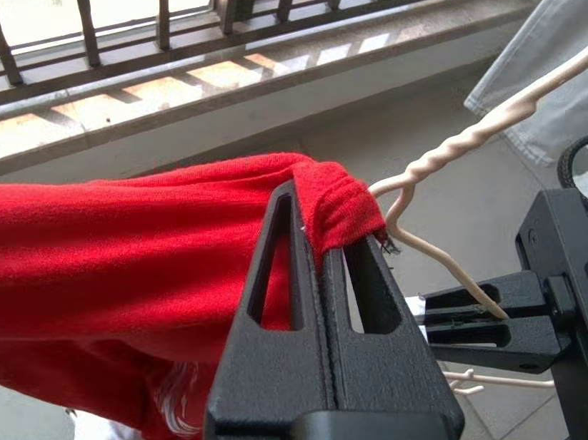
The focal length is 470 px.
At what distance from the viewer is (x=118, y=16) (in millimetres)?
773

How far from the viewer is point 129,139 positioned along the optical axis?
849 millimetres

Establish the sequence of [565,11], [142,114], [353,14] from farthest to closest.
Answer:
[353,14] > [142,114] > [565,11]

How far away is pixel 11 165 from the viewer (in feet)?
2.415

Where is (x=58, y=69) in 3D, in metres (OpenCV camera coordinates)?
(-0.392, -0.251, 0.743)

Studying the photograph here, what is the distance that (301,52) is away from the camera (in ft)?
3.183

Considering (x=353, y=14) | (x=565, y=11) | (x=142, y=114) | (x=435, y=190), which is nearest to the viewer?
(x=565, y=11)

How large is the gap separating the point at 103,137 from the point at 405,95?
87.5cm

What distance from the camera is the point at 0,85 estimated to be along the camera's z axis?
70.3 cm

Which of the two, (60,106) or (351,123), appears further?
(351,123)

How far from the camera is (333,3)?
3.146 ft

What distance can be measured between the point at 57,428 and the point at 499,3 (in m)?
1.402

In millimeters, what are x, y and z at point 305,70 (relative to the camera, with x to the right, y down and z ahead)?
(21, -310, 955)

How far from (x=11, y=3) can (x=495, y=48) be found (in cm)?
124.0

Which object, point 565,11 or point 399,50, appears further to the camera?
point 399,50

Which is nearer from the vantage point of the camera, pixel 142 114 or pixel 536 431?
pixel 142 114

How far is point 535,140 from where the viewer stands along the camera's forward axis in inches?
30.66

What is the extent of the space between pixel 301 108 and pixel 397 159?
315mm

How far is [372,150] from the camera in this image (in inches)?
49.01

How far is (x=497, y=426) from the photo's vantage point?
1011 millimetres

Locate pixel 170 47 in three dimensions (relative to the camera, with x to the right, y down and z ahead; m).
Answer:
(-0.225, -0.313, 0.822)

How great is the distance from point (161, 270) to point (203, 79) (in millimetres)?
799

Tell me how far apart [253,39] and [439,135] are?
64.9cm
